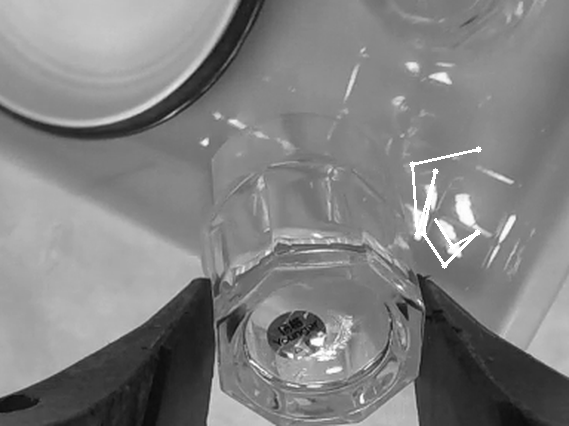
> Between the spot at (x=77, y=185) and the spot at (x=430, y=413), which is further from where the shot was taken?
spot at (x=77, y=185)
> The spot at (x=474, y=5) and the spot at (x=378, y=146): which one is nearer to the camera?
spot at (x=474, y=5)
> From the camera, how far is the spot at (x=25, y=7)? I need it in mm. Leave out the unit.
289
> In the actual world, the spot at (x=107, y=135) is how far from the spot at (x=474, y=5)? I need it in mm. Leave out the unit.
173
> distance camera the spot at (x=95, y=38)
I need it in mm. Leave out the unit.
278
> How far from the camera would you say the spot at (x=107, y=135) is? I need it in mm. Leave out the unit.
268
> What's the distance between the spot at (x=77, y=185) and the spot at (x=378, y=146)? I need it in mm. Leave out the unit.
131
